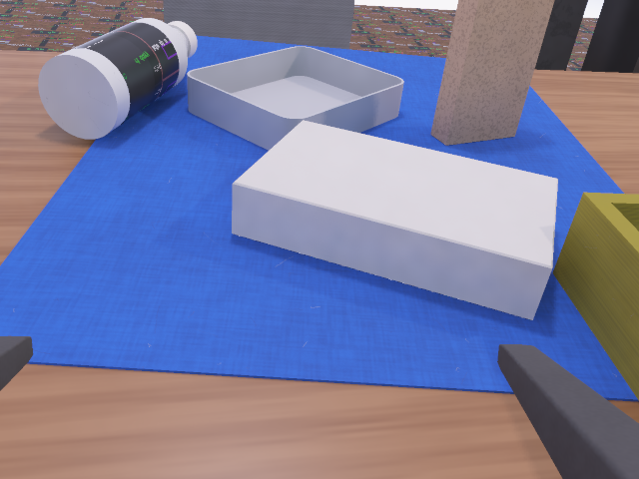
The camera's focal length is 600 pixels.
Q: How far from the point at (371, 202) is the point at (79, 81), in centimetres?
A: 20 centimetres
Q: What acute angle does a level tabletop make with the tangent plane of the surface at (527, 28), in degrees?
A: 90 degrees
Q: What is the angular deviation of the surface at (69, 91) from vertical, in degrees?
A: 0 degrees
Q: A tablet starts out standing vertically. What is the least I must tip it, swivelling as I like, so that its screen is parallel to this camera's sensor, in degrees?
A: 33 degrees
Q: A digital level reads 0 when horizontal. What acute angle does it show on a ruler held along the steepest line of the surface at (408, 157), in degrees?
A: 0 degrees
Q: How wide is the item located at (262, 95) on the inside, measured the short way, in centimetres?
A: 11 centimetres
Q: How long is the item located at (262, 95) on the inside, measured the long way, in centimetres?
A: 13 centimetres
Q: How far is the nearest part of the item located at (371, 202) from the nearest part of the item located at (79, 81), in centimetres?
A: 11 centimetres
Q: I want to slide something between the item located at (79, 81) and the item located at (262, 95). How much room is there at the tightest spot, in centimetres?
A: 1 centimetre
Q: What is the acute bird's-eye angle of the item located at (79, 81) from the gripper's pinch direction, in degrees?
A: 77 degrees
